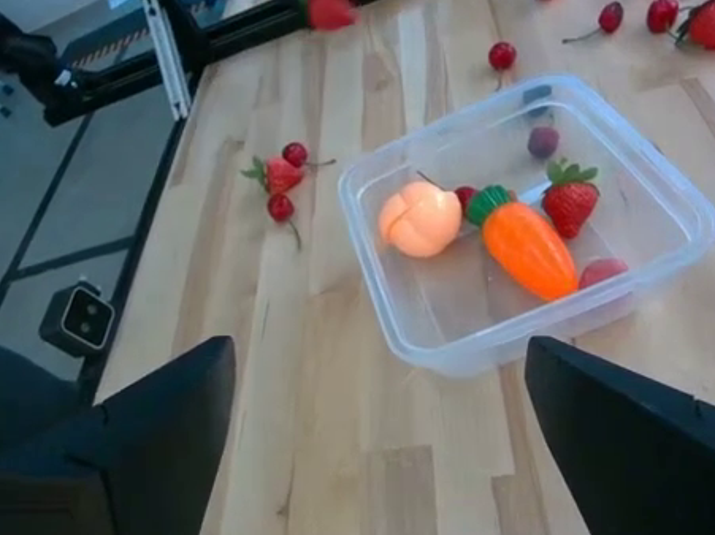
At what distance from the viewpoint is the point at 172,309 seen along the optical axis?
0.44 metres

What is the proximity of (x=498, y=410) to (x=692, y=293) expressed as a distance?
0.13 m

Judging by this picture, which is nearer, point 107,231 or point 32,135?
point 107,231

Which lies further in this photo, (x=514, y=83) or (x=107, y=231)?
(x=107, y=231)

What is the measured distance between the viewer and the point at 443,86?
19.13 inches

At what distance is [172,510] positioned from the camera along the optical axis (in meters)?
0.07

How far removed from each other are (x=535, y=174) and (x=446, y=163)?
0.07 metres

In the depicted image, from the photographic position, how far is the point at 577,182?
32.7 centimetres

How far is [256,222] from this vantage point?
0.47 metres

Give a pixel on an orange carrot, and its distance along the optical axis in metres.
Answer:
(530, 250), 0.303 metres

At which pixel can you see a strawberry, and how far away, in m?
(569, 200), 0.320 m

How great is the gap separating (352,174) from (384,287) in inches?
3.99

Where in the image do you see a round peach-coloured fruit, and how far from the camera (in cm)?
[420,220], 33.7 cm

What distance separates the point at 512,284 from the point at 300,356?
0.15m

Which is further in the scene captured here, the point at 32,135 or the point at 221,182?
the point at 32,135

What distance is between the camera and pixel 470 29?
524 millimetres

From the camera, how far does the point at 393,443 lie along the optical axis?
30.2cm

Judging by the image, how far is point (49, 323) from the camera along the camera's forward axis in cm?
40.1

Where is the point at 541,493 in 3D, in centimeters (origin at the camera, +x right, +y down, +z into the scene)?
(9.2, 11.4, 26.0)

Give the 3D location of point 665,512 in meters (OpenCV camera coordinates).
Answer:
(0.042, 0.033, 0.070)
